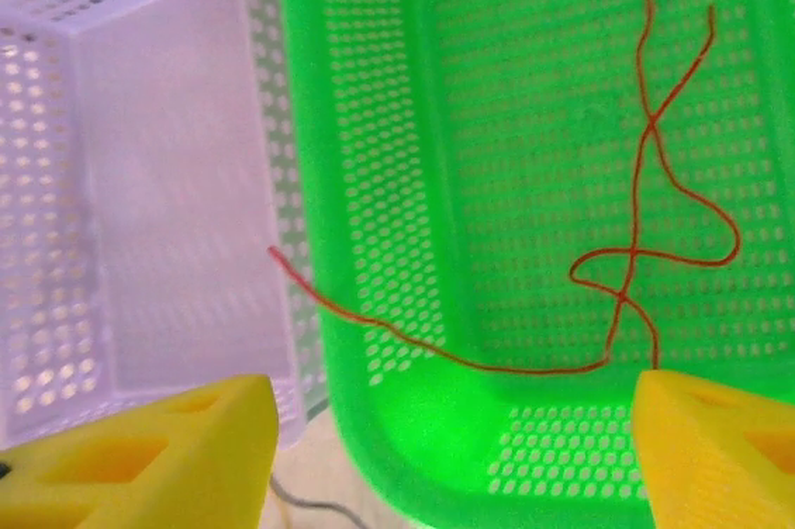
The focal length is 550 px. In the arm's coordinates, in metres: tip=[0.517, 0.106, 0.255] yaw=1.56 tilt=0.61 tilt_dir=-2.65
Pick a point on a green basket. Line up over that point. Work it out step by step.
Green basket: pixel (303, 65)
Where the gripper would land: (582, 280)
Offset right in the picture ≈ -0.121 m
Offset up in the picture ≈ 0.111 m
Picture right, in the arm's axes = (cos(yaw), sin(yaw)) = (cos(1.56), sin(1.56)) = (0.011, 1.000)
Picture up, in the arm's axes = (-sin(yaw), cos(yaw)) = (-1.000, 0.011)
Move = offset right × picture right + offset up × picture up = -0.121 × (0.011, 1.000) + 0.111 × (-1.000, 0.011) = (-0.112, -0.120) m
Goal = tip + move = (0.517, 0.106) + (-0.112, -0.120) = (0.405, -0.014) m
Length of the move = √((-0.112)² + (-0.120)²) = 0.164 m
Already lined up (within 0.02 m)? 0.164 ≥ 0.02, so no
